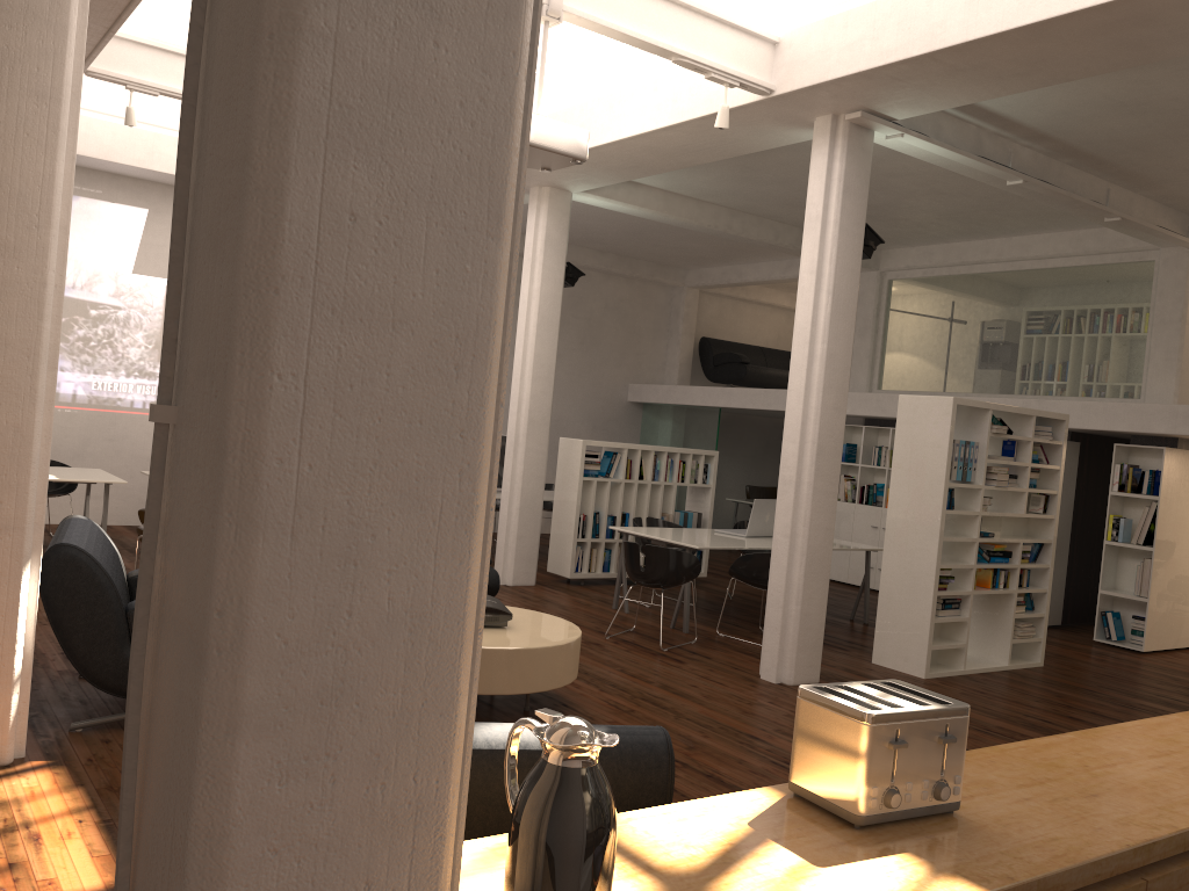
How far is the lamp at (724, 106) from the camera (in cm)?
838.8
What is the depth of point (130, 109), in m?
10.121
